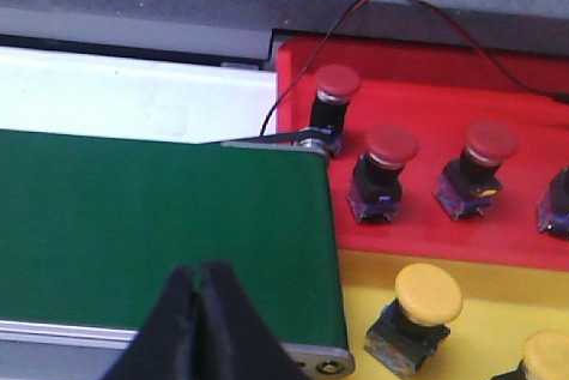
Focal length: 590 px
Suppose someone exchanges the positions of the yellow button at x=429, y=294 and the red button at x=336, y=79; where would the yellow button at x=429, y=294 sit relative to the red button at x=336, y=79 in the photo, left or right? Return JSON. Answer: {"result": "left"}
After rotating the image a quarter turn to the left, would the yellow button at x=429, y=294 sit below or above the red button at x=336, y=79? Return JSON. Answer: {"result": "above"}
